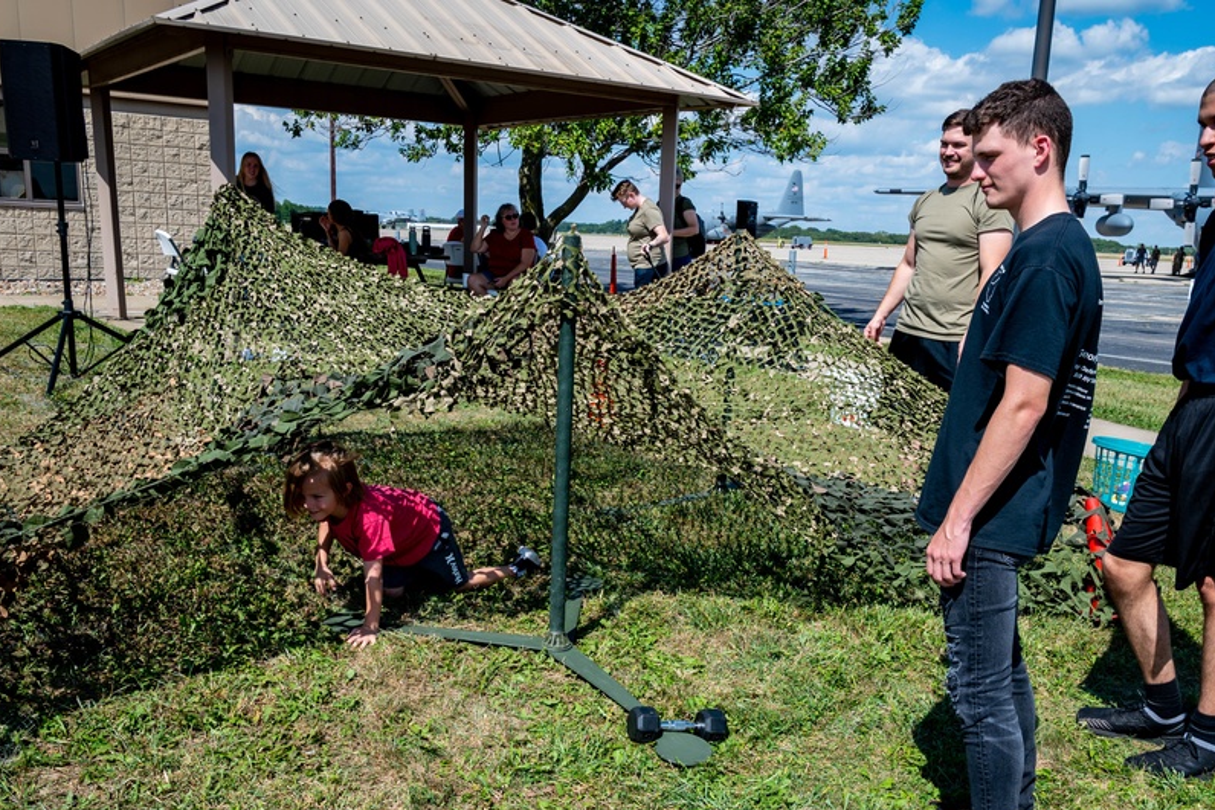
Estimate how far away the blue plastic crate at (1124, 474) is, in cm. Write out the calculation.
Opposite edges: (1120, 437), (1120, 512)
Actual size ≈ 36.9 cm
Apparent size = 512 − 437 = 75 px
Focal length ≈ 1030 px
Distance from the camera = focal length × actual size / apparent size = 1030 × 36.9 / 75 = 506.8 cm
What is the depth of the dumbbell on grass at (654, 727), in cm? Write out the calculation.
Opposite edges: (626, 724), (728, 724)
Actual size ≈ 31.7 cm
Apparent size = 728 − 626 = 102 px
Distance from the camera = focal length × actual size / apparent size = 1030 × 31.7 / 102 = 320.1 cm
